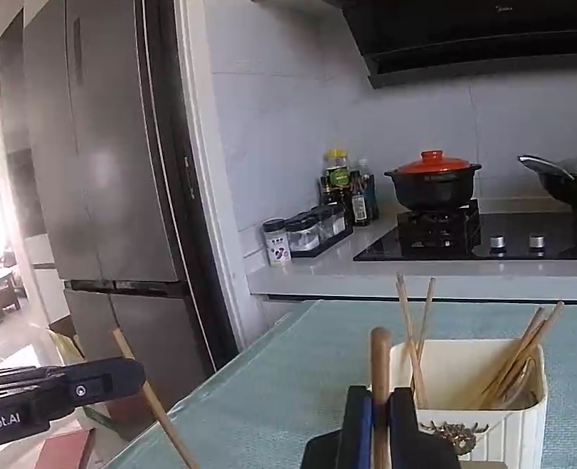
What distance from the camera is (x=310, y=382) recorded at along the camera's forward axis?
648 millimetres

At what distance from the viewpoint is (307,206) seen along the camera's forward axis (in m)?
1.329

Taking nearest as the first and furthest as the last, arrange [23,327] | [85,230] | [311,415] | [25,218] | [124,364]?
[124,364] → [311,415] → [85,230] → [25,218] → [23,327]

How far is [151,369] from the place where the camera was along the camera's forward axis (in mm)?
1381

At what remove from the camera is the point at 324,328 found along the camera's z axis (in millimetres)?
823

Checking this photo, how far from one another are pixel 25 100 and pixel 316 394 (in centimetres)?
166.4

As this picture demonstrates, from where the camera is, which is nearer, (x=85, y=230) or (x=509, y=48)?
(x=509, y=48)

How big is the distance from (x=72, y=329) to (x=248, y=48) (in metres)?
1.493

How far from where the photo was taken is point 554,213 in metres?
1.087

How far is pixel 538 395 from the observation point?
1.069 ft

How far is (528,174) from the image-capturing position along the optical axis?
117.1 cm

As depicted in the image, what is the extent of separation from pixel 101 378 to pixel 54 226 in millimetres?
1580

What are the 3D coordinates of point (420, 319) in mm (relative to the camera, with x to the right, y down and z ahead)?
(243, 156, 772)

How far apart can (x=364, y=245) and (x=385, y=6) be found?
673 millimetres

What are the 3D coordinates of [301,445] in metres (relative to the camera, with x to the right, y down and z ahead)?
(0.008, 0.262, 0.503)

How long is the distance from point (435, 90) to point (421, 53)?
0.492 ft

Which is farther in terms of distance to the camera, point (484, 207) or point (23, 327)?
point (23, 327)

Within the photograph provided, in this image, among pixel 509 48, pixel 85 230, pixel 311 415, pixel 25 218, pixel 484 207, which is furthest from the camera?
pixel 25 218

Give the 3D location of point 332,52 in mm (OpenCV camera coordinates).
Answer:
(129, -632, 1420)

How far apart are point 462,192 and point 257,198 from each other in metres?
0.525

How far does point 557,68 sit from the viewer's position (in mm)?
989

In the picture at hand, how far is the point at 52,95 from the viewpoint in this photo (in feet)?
4.459

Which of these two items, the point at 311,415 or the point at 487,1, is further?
the point at 487,1
